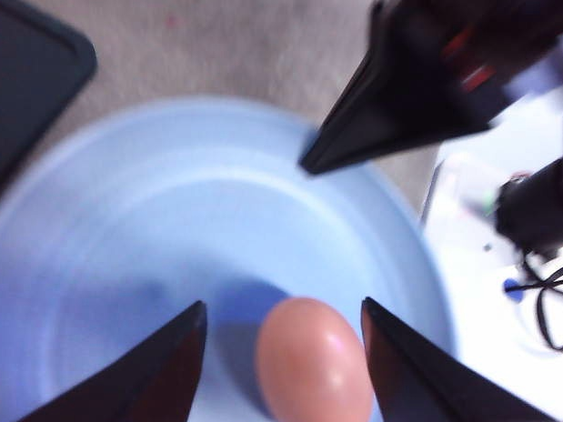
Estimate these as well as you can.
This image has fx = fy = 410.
[request] Can you tell how far pixel (476,210) is from the camera? Use cm. Reply in plain English.
[reply] 35.1 cm from the camera.
[request] What's the z-distance of pixel (431,41) from the camera? Use cm. Reply in plain English.
[reply] Estimated at 16.2 cm.
[request] How big is the depth gap between pixel (340,301) and pixel (185,400)? Use cm. Reply in plain English.
[reply] Approximately 11.9 cm.
[request] Is it pixel (156,22) or the plate at pixel (169,229) that's closer to the camera? Reply in plain English.
[reply] Closer: the plate at pixel (169,229)
[request] Which has the lower depth value, pixel (229,87) or pixel (358,292)? Reply in plain English.
[reply] Pretty sure it's pixel (358,292).
